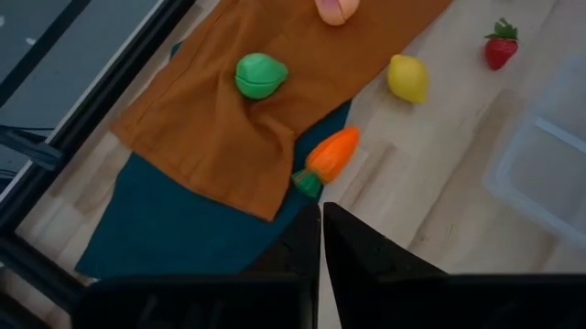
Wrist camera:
- which one is more distant the spot at 44,127 or the carrot at 327,159
Tell me briefly.
- The spot at 44,127, by depth.
- which one is more distant the spot at 364,233 or the spot at 274,165
Tell me briefly.
- The spot at 274,165, by depth.
- Depth to the spot at 537,249, please. I need it in inches. No need to be exact. Tell me briefly.
- Maybe 13 inches.
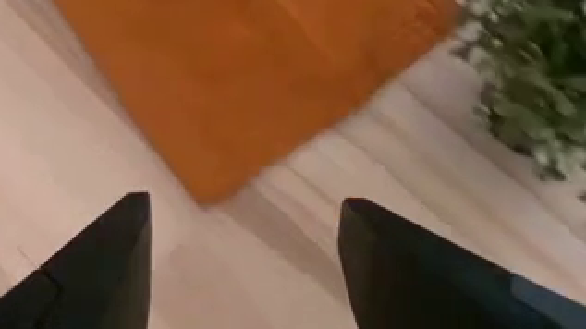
- which one is more distant the spot at 350,45 or the spot at 32,326
Tell me briefly.
- The spot at 350,45, by depth.
- Depth to the spot at 322,315, please. I need it in inches. No need to be exact. Tell me briefly.
- Maybe 14 inches.
